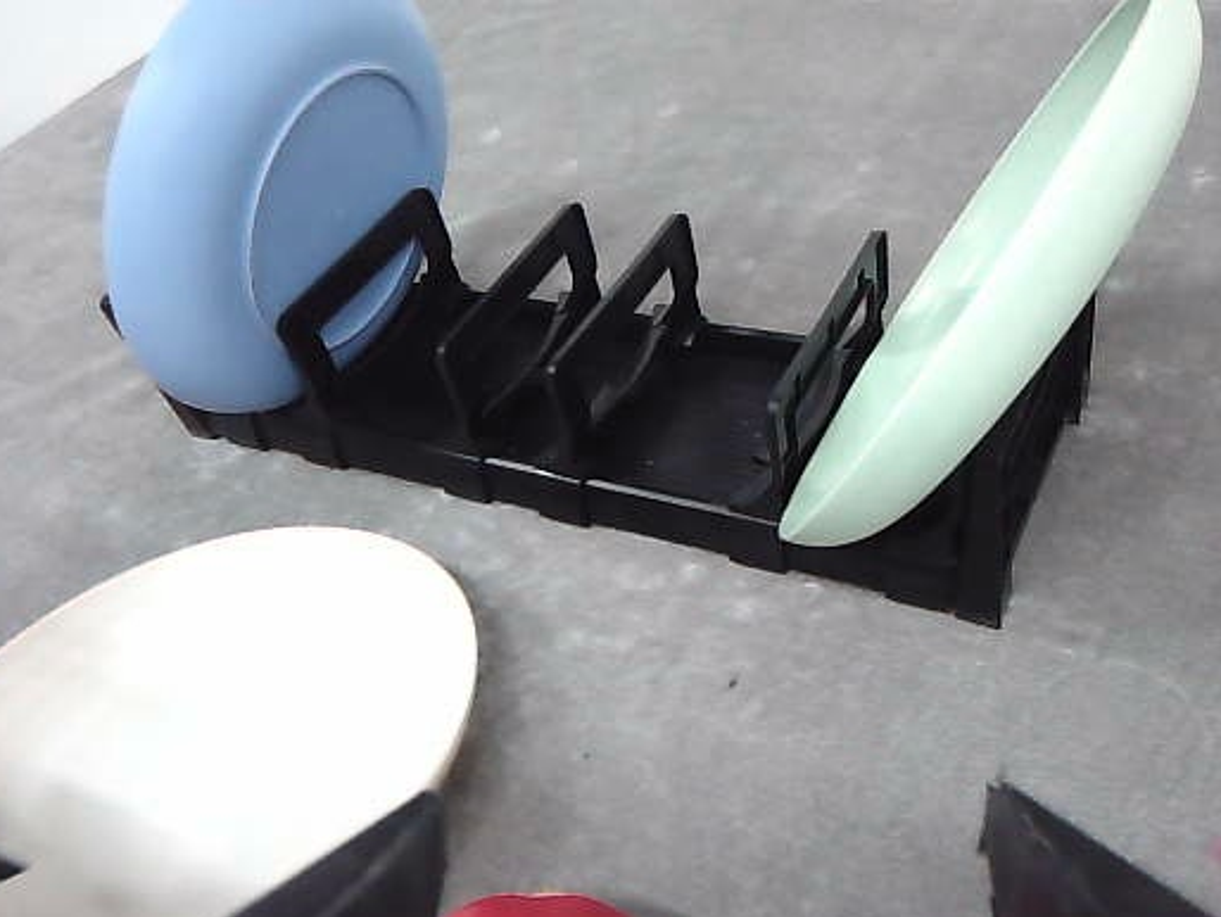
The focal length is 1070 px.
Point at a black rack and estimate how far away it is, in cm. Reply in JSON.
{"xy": [587, 409], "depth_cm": 40.7}
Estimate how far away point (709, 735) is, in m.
0.358
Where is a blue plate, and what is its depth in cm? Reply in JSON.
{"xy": [281, 119], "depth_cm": 39.0}
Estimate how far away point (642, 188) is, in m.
0.598
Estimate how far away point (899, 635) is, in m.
0.369
